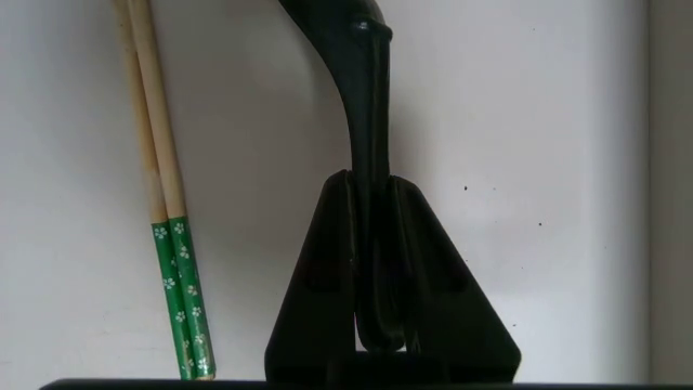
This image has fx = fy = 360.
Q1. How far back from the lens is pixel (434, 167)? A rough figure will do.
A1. 17 centimeters.

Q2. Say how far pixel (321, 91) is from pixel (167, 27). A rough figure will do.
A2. 7 centimeters.

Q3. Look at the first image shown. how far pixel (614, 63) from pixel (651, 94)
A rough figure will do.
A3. 2 centimeters.

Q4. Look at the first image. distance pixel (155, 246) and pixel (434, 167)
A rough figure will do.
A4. 13 centimeters.

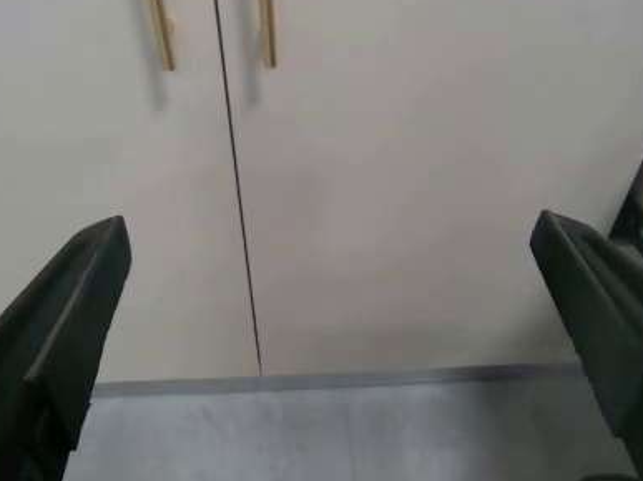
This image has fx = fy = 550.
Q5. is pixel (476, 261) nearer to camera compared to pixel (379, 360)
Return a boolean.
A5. True

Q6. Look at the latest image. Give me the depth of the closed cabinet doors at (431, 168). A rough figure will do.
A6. 53 centimeters.

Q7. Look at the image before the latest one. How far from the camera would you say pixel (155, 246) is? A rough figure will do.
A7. 16 centimeters.

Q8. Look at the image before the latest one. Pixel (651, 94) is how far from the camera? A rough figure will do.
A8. 16 centimeters.

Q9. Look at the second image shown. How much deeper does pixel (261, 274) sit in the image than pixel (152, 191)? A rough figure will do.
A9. 9 centimeters.

